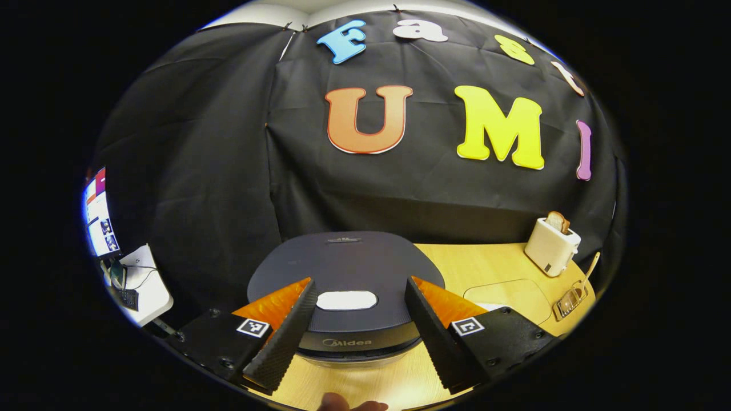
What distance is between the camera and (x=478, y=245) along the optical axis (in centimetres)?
56.3

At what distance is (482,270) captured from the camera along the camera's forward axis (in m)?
0.416

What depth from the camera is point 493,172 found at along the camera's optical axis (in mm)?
454

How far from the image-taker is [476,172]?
0.476 m

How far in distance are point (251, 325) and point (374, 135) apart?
0.594 metres

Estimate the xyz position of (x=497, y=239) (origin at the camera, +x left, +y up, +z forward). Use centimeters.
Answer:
(-51.7, -14.1, 55.5)

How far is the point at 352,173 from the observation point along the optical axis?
0.583 meters

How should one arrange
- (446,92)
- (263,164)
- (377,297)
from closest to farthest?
(377,297)
(446,92)
(263,164)

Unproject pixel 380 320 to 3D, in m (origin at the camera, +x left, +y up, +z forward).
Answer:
(-0.013, -0.103, 0.119)

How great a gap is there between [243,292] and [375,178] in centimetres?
85.5

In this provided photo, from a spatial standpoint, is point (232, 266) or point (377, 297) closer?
point (377, 297)

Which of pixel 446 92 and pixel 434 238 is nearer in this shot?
pixel 446 92

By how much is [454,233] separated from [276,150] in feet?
2.531

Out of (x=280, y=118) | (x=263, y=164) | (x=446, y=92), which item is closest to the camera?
(x=446, y=92)

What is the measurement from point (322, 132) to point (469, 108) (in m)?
0.504

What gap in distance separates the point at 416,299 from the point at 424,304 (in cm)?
1.6

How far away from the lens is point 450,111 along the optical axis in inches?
17.45

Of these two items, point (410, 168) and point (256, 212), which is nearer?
point (410, 168)

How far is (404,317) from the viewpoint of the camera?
0.120m

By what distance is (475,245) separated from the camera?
22.50 inches

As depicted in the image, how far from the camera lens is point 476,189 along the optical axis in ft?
1.614

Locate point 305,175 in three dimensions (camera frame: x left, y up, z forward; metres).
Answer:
(0.218, 0.134, 0.632)

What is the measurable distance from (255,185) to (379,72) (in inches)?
27.22
